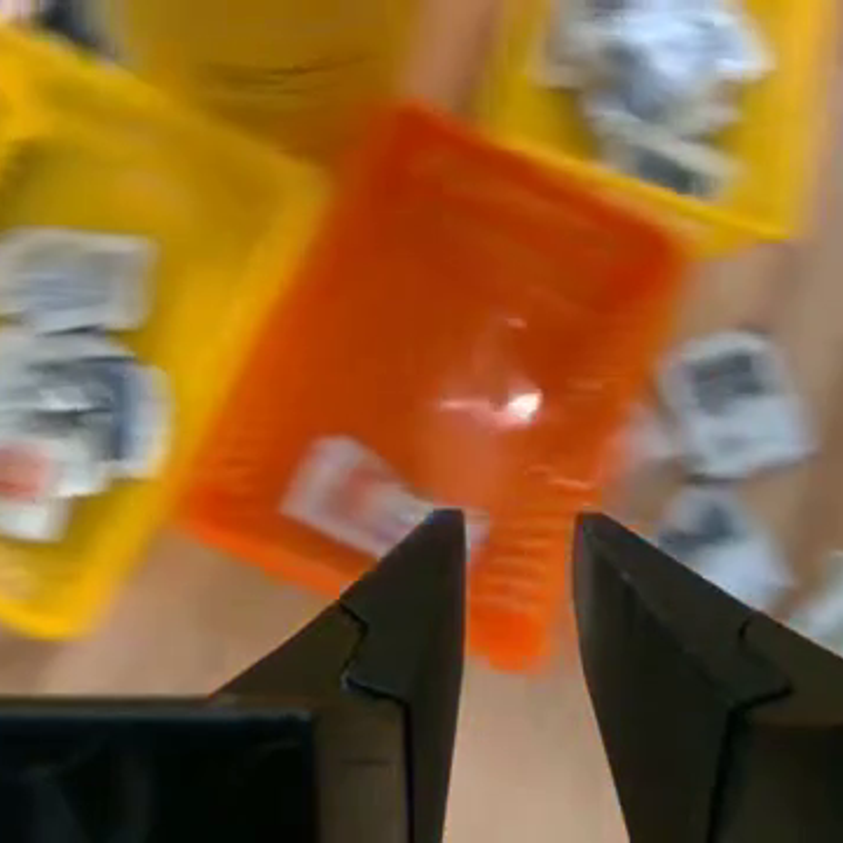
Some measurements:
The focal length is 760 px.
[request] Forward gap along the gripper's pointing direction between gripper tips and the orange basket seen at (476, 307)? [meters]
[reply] 0.193m
